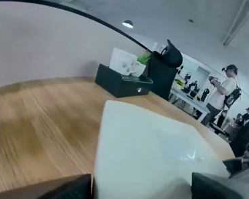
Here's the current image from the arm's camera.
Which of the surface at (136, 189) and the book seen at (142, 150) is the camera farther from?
book seen at (142, 150)

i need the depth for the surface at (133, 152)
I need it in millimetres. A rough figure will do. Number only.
90

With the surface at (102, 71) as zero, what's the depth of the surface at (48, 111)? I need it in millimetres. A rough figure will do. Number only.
-209

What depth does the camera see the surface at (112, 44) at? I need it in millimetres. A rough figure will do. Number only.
487

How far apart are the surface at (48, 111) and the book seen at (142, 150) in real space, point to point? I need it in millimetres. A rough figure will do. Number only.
213

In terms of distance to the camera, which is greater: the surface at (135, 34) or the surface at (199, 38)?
surface at (135, 34)

